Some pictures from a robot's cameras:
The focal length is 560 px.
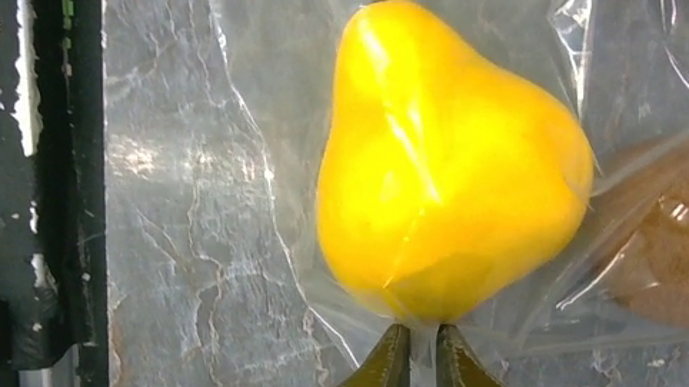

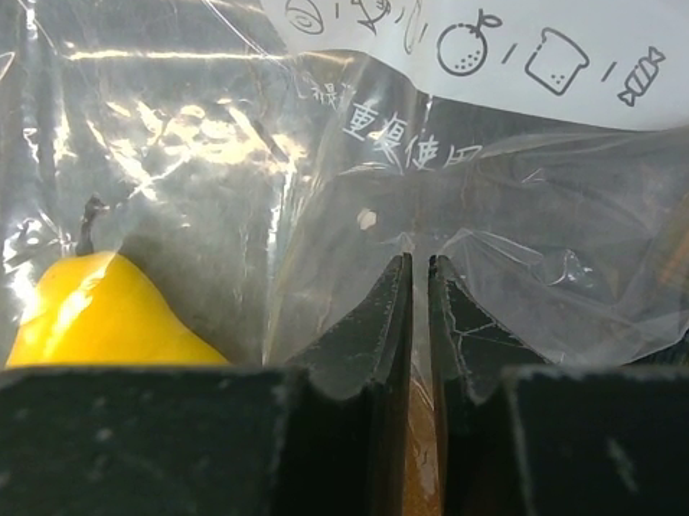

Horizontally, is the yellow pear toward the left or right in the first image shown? Right.
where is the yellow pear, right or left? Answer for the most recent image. Left.
